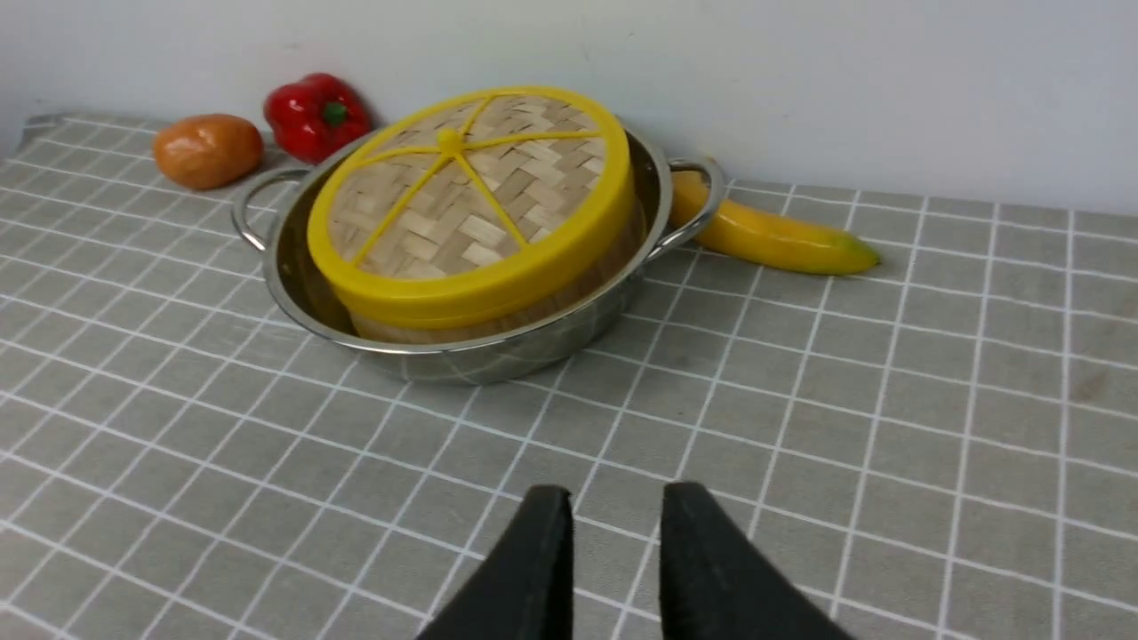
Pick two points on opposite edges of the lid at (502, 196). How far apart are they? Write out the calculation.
Actual size ~ 21.4 cm
Edge pixels: (322, 272), (626, 145)
Size in the image = sqrt((626 - 322)**2 + (272 - 145)**2) = 329 px
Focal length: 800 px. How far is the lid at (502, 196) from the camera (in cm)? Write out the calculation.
Distance = focal length * actual size / size in the image = 800 * 21.4 / 329 = 52.0 cm
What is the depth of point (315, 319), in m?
0.54
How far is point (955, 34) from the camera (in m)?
0.51
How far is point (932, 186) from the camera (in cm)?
59.7
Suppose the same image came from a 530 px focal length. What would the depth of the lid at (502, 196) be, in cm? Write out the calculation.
Distance = focal length * actual size / size in the image = 530 * 21.4 / 329 = 34.5 cm
